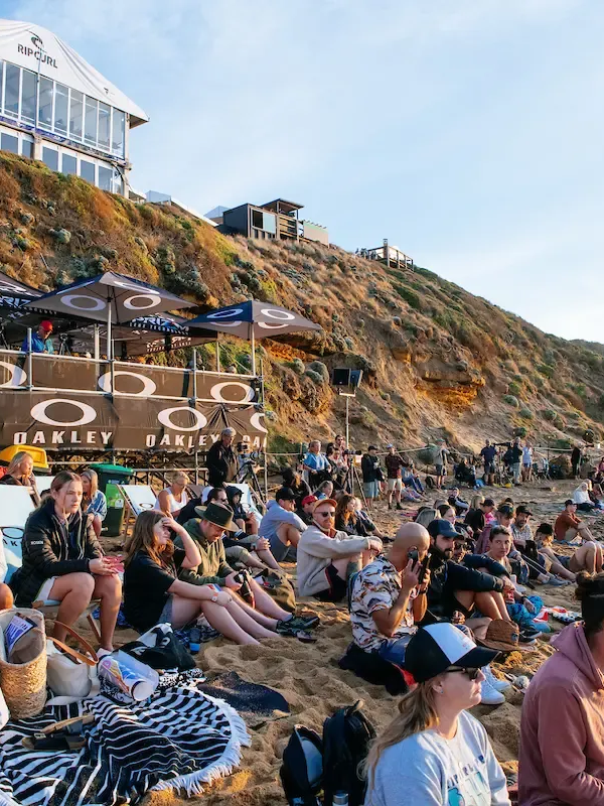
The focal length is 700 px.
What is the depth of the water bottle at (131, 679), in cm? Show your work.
Edges: (97, 675), (158, 675)
Actual size ~ 32.9 cm
Size in the image = 158 - 97 = 61 px
Depth = focal length * actual size / size in the image = 700 * 32.9 / 61 = 377.5 cm
